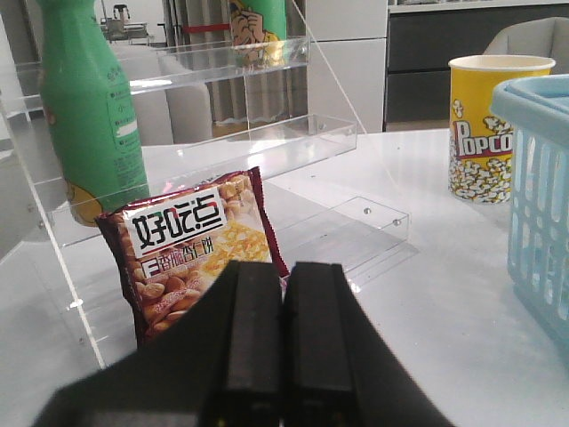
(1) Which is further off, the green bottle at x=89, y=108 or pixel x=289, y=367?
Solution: green bottle at x=89, y=108
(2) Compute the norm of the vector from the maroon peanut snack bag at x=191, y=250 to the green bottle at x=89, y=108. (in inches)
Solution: 5.4
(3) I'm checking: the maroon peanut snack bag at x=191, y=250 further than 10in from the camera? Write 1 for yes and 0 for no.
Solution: 1
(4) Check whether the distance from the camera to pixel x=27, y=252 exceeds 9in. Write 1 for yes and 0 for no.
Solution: 1
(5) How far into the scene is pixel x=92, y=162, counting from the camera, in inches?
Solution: 13.8
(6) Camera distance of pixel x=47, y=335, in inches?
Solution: 15.3
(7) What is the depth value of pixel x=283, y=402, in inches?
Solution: 2.9
